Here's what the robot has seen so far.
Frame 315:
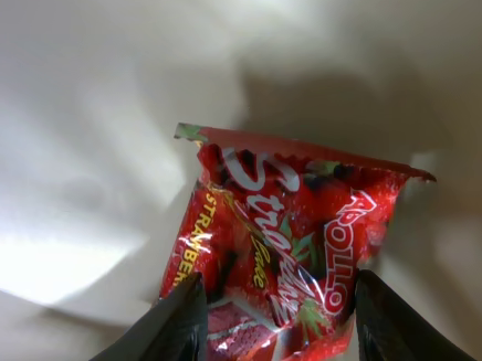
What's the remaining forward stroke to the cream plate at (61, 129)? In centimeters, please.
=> 1.4cm
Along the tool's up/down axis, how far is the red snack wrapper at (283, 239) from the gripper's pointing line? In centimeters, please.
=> Up: 2.3cm
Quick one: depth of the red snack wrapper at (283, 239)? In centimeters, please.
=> 7.8cm
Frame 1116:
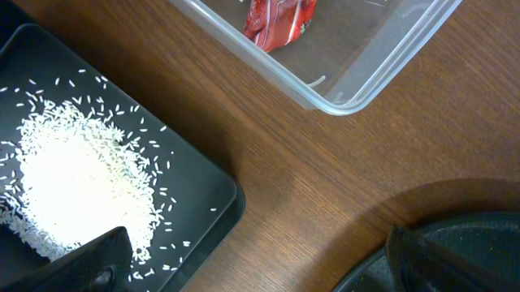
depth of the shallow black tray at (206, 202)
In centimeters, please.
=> 24.7cm
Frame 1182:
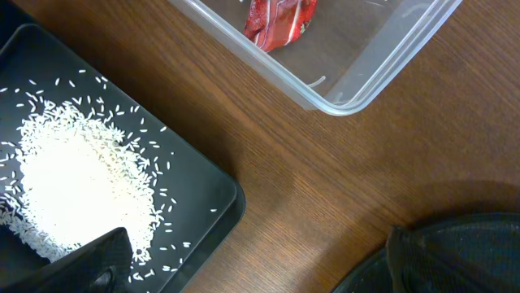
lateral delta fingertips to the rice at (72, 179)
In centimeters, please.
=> Left: 17.4cm
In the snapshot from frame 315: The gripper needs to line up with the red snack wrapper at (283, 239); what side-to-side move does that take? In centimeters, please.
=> Right: 0.1cm
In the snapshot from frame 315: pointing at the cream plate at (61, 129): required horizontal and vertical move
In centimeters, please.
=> Left: 5.6cm and up: 4.0cm
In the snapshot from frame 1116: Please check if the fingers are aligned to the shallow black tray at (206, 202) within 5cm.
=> No
